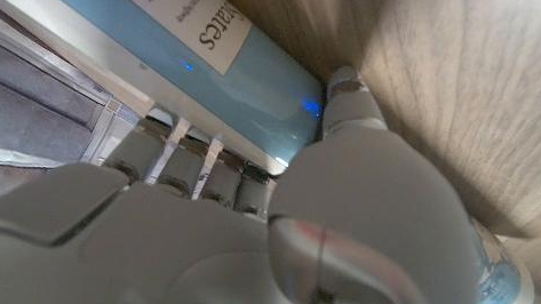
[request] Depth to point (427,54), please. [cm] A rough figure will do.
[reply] 11 centimeters.
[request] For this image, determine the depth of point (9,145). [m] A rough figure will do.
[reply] 0.42 meters.
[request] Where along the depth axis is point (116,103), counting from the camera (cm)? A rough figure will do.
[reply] 56 centimeters.
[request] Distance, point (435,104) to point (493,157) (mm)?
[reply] 50 millimeters.
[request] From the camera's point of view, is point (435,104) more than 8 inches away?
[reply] No.
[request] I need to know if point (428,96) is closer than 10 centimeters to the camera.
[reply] No.
